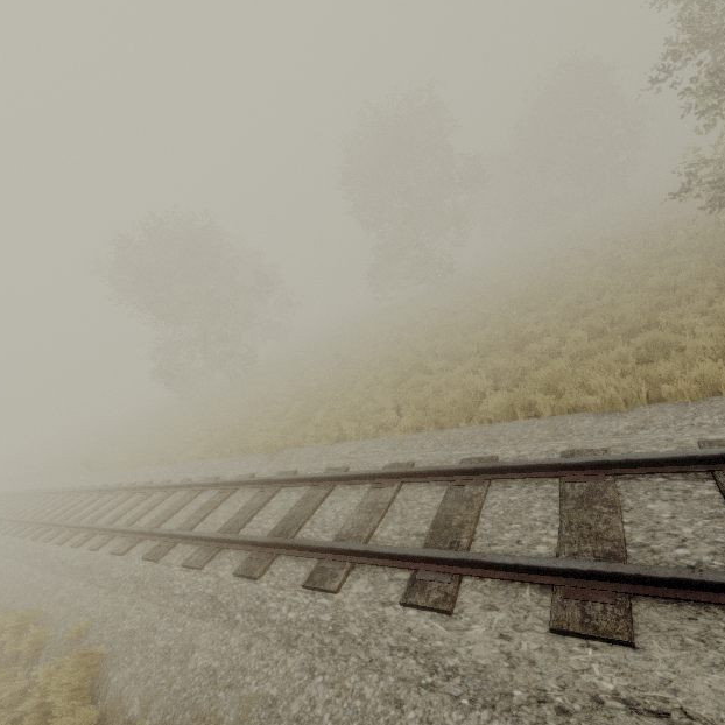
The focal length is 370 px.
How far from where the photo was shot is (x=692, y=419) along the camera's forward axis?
4878 millimetres

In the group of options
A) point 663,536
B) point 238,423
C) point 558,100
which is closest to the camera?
point 663,536

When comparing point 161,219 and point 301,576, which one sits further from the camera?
point 161,219

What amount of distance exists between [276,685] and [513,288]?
62.4 ft

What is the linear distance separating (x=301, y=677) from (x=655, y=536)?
3.58 m

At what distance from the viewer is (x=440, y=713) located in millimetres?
2908

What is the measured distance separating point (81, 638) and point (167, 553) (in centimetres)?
150

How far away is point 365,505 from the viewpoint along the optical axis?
5.59 m

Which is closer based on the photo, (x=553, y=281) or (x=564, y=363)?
(x=564, y=363)

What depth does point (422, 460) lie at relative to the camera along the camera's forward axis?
626 cm

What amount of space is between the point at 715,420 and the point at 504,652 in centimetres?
402

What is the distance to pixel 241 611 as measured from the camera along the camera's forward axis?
4693mm

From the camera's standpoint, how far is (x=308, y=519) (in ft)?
19.4

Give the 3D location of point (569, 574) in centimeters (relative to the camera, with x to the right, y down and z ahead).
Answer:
(179, 183, 325)

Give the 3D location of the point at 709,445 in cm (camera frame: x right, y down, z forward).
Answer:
(376, 90, 408)

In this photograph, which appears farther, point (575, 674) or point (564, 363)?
point (564, 363)

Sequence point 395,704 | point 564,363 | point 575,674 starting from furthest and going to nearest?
point 564,363, point 395,704, point 575,674

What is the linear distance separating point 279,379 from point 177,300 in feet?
26.2

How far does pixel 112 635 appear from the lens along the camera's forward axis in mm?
5383
